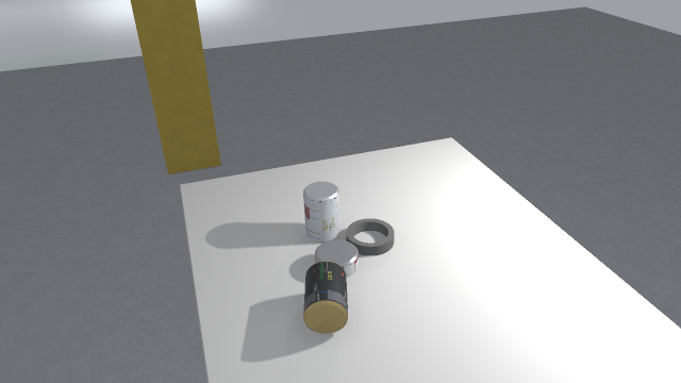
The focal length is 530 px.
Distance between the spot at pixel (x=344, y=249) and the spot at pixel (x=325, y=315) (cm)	19.3 cm
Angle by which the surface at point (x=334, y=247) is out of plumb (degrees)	90°
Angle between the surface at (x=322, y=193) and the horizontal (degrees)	2°
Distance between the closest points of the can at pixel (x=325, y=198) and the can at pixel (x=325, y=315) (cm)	14.7 cm
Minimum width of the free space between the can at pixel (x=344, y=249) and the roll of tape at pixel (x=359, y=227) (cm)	1.1 cm
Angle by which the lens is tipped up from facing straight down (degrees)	59°
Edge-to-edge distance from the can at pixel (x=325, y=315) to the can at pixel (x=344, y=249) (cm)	3.1 cm
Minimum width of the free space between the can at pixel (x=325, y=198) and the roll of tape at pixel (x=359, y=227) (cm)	1.7 cm
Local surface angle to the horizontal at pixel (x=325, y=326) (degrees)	90°
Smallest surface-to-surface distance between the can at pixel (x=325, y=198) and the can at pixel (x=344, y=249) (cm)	3.4 cm
